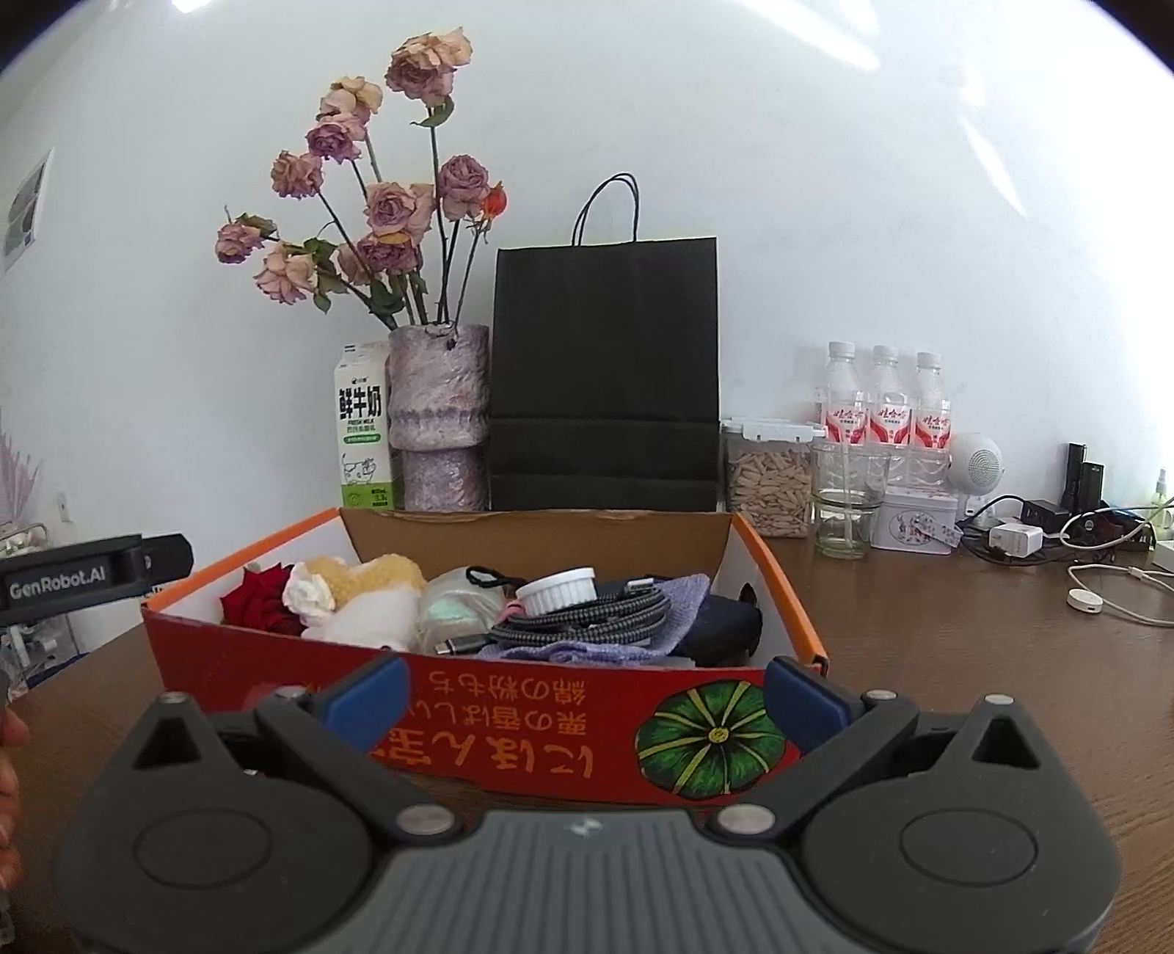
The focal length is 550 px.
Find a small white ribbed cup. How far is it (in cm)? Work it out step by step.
Location: (556, 589)
Edge pixels: (517, 604), (594, 581)
Size in the image = sqrt((594 - 517)^2 + (604 - 581)^2) = 80 px
Real size ≈ 4.1 cm
Depth = focal length * real size / size in the image = 550 * 4.1 / 80 = 28.2 cm
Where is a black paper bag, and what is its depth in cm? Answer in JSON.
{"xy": [606, 375], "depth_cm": 56.9}
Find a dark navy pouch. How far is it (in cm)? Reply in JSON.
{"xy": [723, 624], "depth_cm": 26.2}
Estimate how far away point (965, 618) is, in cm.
35.8
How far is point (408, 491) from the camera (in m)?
0.65
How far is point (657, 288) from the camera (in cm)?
53.4
